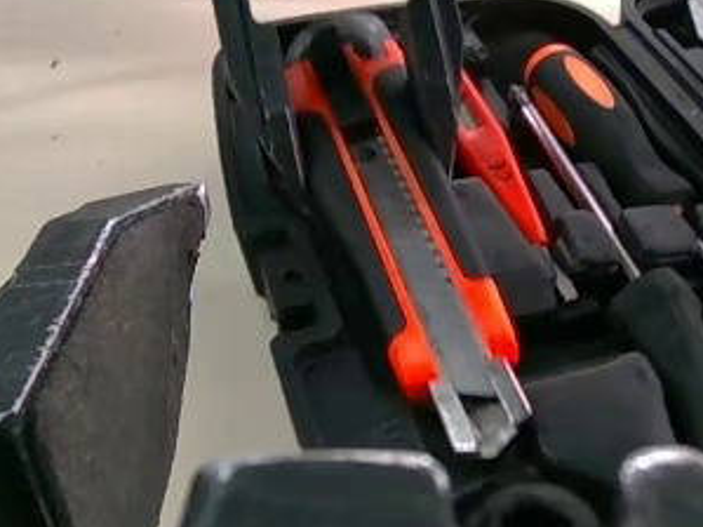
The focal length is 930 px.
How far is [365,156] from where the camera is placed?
244 millimetres

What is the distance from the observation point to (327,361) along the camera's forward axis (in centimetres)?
21.2

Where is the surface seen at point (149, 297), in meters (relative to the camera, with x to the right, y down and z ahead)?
(-0.017, 0.003, 0.084)

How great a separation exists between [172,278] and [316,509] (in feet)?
0.157

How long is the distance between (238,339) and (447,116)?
0.080 meters

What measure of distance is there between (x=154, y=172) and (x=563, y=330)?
13.8 cm

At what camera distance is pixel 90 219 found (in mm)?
81

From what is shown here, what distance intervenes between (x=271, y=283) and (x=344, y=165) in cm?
3.8

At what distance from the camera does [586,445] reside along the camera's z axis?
0.198m

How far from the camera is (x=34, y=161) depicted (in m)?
0.302

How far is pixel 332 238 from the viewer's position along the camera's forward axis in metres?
0.233

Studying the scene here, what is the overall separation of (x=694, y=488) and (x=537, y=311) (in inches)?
7.34

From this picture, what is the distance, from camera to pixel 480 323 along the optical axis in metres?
0.207

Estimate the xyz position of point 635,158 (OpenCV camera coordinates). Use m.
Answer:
(0.084, -0.031, 0.269)

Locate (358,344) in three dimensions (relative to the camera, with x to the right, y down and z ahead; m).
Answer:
(0.002, 0.018, 0.215)

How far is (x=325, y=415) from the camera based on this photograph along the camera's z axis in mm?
202

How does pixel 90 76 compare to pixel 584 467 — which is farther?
pixel 90 76

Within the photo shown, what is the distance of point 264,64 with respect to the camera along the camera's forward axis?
0.238m
